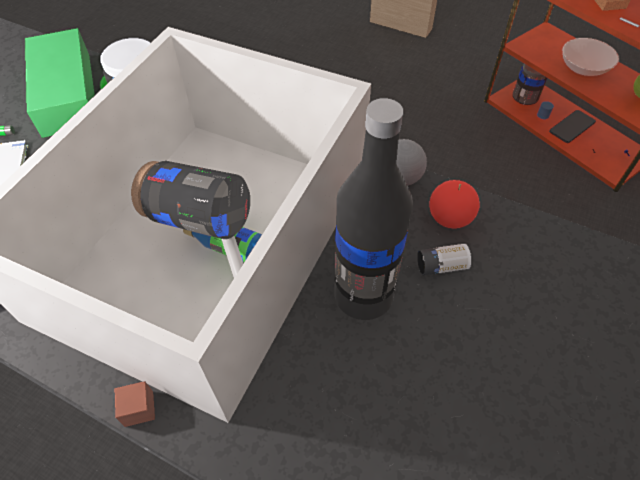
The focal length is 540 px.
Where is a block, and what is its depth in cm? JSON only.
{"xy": [134, 404], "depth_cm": 57.1}
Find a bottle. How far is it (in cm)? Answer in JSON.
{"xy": [372, 219], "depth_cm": 50.6}
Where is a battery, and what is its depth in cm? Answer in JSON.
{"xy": [444, 259], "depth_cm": 67.7}
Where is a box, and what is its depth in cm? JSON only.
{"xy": [57, 79], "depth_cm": 85.6}
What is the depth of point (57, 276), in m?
0.68
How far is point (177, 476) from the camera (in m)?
1.13
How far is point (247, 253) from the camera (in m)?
0.68
